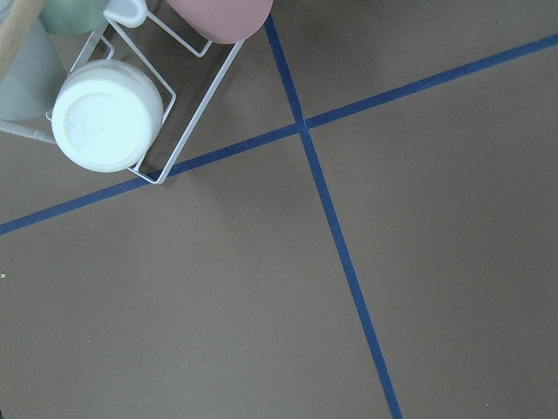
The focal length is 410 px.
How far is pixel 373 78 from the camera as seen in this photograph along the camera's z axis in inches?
15.44

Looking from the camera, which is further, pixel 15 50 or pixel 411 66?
pixel 411 66

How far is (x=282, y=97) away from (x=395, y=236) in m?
0.176

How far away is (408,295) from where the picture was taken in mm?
400

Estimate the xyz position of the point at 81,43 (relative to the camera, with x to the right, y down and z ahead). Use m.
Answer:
(-0.198, -0.168, 0.404)

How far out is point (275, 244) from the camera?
405mm

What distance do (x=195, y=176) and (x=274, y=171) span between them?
0.259 ft

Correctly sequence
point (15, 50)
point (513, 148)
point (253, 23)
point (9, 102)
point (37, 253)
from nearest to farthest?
point (15, 50), point (9, 102), point (253, 23), point (513, 148), point (37, 253)

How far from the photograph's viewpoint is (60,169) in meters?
0.414

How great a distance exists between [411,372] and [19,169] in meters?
0.447

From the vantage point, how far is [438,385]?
1.321 ft

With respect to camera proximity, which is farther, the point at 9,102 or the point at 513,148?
the point at 513,148

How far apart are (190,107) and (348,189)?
176 millimetres

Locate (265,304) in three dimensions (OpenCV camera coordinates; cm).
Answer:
(-1.4, 9.3, 40.8)

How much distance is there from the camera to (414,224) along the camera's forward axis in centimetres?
39.7

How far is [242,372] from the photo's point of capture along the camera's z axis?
413mm

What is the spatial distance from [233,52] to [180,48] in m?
0.053

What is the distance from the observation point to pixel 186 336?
41.5 centimetres

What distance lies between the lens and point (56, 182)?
415mm

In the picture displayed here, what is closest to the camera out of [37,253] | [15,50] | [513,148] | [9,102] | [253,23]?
[15,50]

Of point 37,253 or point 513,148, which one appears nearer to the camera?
point 513,148

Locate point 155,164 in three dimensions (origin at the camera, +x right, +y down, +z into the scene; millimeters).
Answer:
(-124, -48, 407)

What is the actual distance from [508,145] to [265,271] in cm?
26.5
